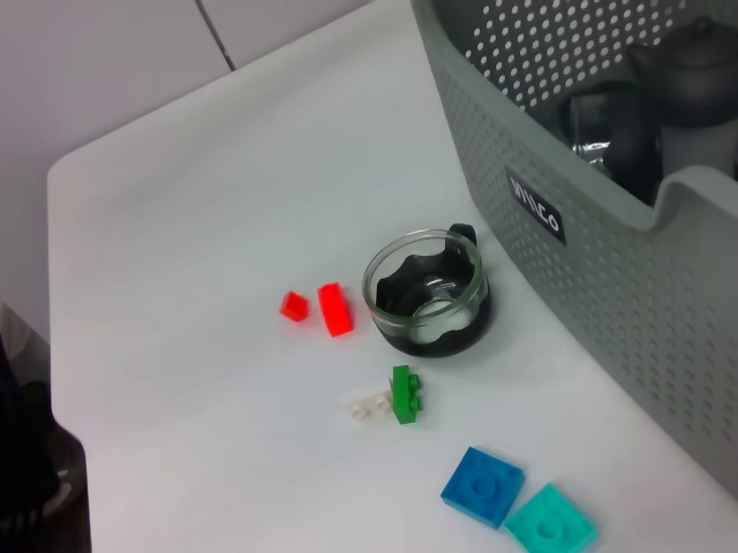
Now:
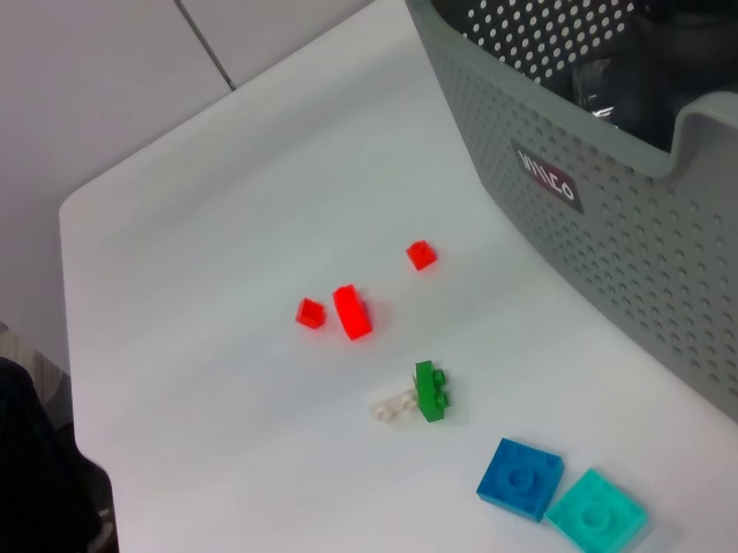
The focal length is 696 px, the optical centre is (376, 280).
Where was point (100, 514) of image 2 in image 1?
[59, 474]
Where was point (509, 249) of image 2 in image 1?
[491, 263]
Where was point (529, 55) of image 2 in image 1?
[528, 77]
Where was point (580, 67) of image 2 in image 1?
[577, 98]
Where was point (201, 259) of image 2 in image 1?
[189, 240]
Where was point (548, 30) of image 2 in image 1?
[549, 54]
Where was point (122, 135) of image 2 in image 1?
[118, 105]
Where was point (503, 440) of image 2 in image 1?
[469, 449]
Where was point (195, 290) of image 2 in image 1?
[181, 271]
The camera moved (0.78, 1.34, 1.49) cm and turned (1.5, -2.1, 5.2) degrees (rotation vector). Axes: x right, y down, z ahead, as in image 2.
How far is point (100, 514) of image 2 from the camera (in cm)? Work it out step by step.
Match in image 1: (59, 474)
Lens distortion: small
With the camera's turn undone = (59, 474) rotated by (-1.5, 2.1, -5.2) degrees = (106, 517)
Parallax in x = 106 - 100 = 6 px, too small to triangulate
Estimated depth ≈ 142.5 cm
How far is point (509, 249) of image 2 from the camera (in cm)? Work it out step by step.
Match in image 1: (491, 263)
Lens distortion: small
With the camera's turn undone = (491, 263) rotated by (-1.5, 2.1, -5.2) degrees = (516, 270)
Parallax in y = 270 - 249 = 21 px
Pixels from centre = 270 - 280 = -10 px
Depth = (focal length · move down - pixels from centre · move ahead) / parallax = (696 · 1.34 - (-10) · 1.49) / 21 = (932.64 - (-14.9)) / 21 = 947.54 / 21 = 45.1 cm
